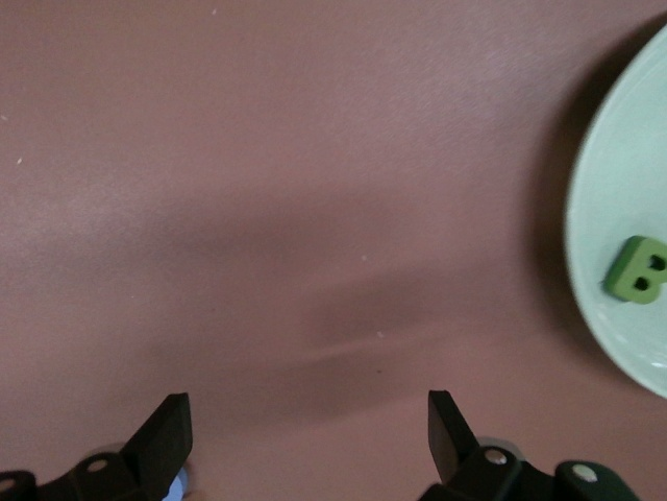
Q: What's the image-vertical offset of the pale green plate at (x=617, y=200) from the gripper's line in the wrist camera? (Unit: millimeters) Count up as positive.
A: 81
Q: Do we move right or left to line up with the pale green plate?
A: right
Q: Tell me how far into the scene the pale green plate sits, measured from the camera. (Unit: millimeters)
A: 191
